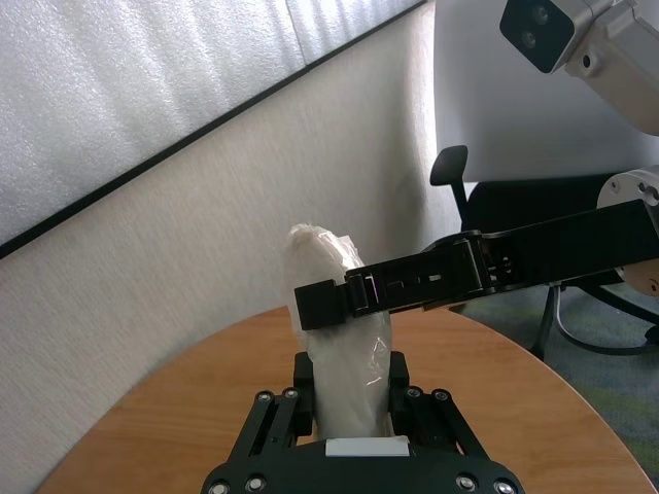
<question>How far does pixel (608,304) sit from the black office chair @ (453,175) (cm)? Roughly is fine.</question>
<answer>66</answer>
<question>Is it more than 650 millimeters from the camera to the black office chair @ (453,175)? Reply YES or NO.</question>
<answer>YES.</answer>
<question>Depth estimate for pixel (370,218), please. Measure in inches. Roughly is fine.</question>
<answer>42</answer>
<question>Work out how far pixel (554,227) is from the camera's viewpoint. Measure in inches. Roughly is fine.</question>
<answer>5</answer>
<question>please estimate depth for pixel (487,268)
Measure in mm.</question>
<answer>141</answer>
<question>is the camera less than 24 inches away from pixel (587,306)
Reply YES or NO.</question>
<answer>NO.</answer>
